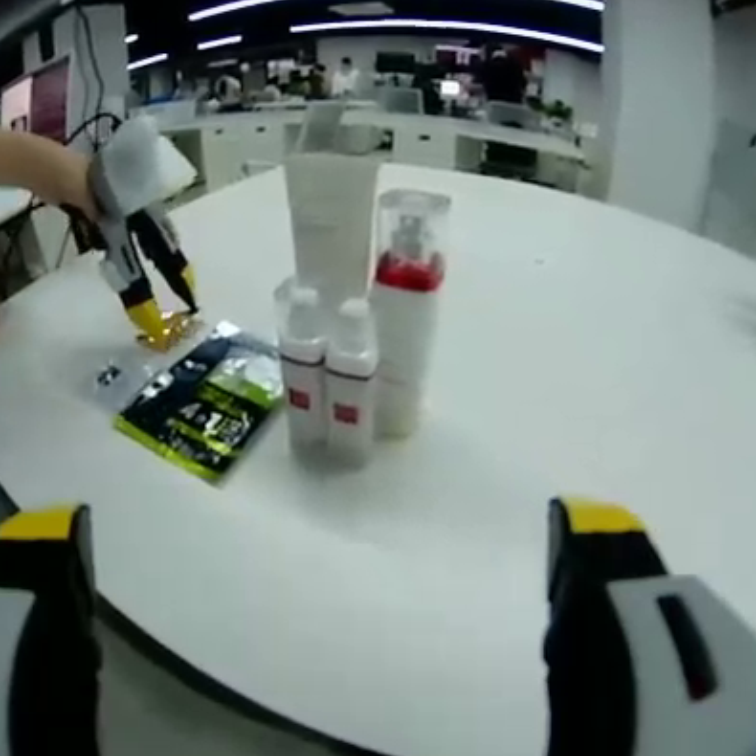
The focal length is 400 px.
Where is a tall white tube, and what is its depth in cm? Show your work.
Position in the image: (333, 224)
Edges: (292, 228), (372, 235)
Span in the image = sqrt((372 - 292)**2 + (235 - 228)**2) = 80 px
Physical span ~ 4.9 cm
Distance from the camera = focal length * physical span / span in the image = 400 * 4.9 / 80 = 24.5 cm
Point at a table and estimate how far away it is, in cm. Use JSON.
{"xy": [632, 370], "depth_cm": 31.6}
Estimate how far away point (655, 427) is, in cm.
25.1
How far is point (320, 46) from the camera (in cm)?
487.6
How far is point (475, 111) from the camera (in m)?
3.84
